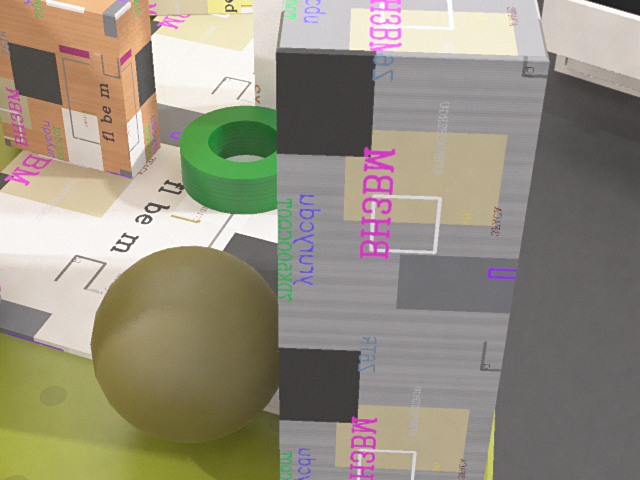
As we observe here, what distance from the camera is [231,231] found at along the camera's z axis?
506 millimetres

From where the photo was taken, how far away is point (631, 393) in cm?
146.2

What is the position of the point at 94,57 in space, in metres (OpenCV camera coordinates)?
(-0.094, -0.076, 0.498)

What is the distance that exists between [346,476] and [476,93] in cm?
13.2

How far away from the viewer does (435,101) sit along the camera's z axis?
0.851ft

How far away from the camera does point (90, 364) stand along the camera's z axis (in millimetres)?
448

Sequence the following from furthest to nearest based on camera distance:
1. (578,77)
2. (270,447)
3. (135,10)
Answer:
(578,77)
(135,10)
(270,447)

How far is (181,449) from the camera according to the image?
416 mm

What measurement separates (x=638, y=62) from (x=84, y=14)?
140.6 centimetres

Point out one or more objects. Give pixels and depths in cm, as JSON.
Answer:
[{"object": "ball", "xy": [187, 344], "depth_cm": 37.2}]

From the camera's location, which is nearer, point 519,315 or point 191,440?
point 191,440

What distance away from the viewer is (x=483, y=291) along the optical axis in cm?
29.4

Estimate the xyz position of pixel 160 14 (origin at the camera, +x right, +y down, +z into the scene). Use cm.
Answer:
(-8.7, -12.2, 64.8)

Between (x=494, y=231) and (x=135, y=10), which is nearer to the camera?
(x=494, y=231)

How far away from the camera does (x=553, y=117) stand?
6.343 ft

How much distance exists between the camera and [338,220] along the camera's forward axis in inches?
11.08

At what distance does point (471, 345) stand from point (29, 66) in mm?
285

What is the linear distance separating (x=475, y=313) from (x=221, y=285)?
0.110 metres
